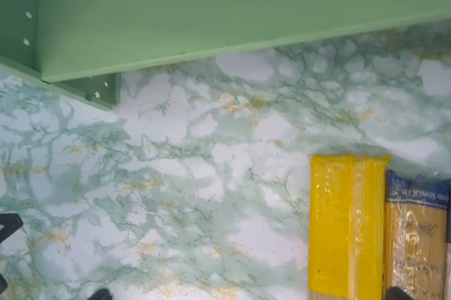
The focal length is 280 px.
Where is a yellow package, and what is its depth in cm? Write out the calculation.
Position in the image: (346, 192)
Opposite edges: (308, 276), (381, 278)
Apparent size = √((381 − 308)² + (278 − 276)²) = 73 px
Real size ≈ 7.2 cm
Distance from the camera = focal length × real size ÷ apparent size = 280 × 7.2 ÷ 73 = 27.6 cm
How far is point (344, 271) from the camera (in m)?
0.286
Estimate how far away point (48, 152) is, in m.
0.429
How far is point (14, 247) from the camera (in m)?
0.414
